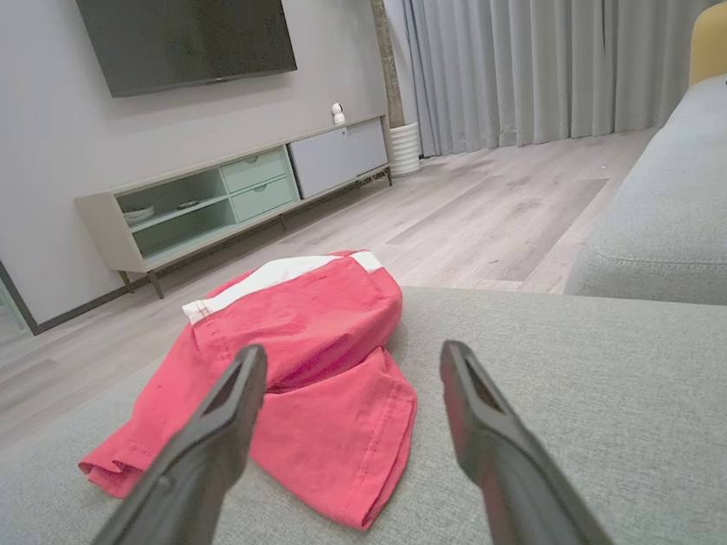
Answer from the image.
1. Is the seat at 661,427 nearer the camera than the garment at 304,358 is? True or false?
True
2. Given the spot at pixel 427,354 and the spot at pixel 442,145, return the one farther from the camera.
The spot at pixel 442,145
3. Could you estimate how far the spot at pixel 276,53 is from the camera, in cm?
273.1 centimeters
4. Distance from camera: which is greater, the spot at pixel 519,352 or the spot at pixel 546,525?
The spot at pixel 519,352
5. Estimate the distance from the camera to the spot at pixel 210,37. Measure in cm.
237.0 centimeters
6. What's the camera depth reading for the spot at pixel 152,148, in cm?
224.1 centimeters
